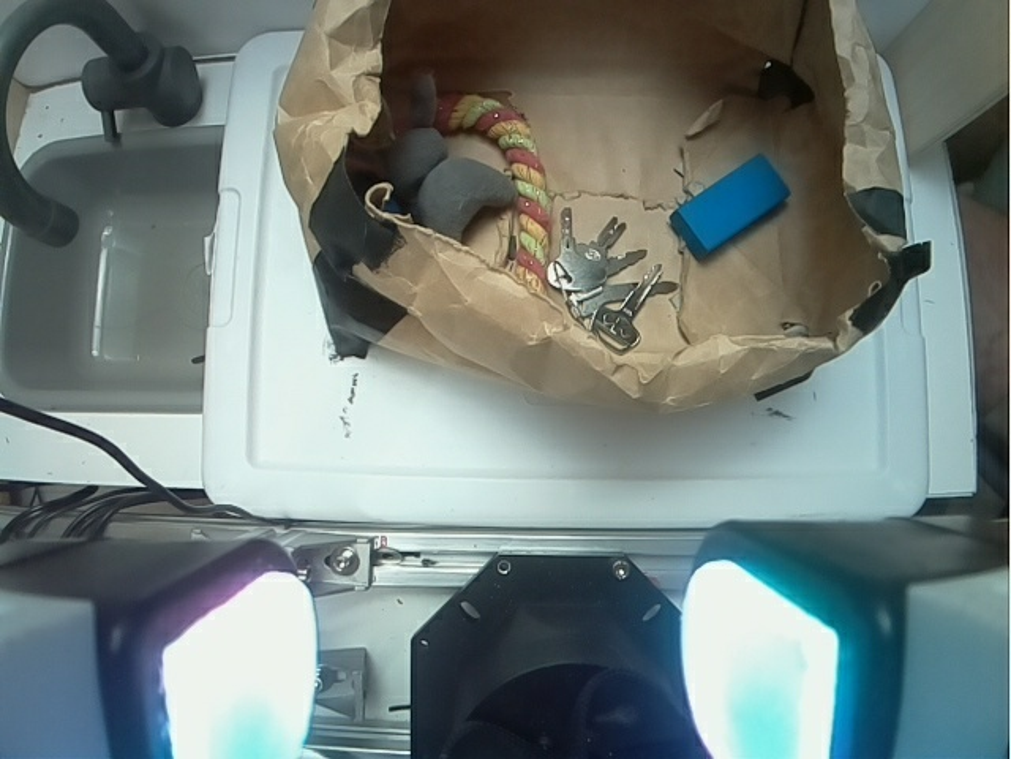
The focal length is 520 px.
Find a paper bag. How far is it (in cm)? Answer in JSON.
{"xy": [651, 95], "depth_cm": 29.8}
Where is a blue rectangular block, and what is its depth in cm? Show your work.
Position in the image: (752, 190)
Endpoints: (683, 238), (777, 174)
Span in pixels = √((777 − 683)² + (238 − 174)²) = 114 px
Actual span ≈ 6.3 cm
Depth = focal length × actual span / span in pixels = 520 × 6.3 / 114 = 28.7 cm
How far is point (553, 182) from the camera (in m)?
0.300
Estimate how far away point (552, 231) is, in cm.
29.8
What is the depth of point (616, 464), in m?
0.283
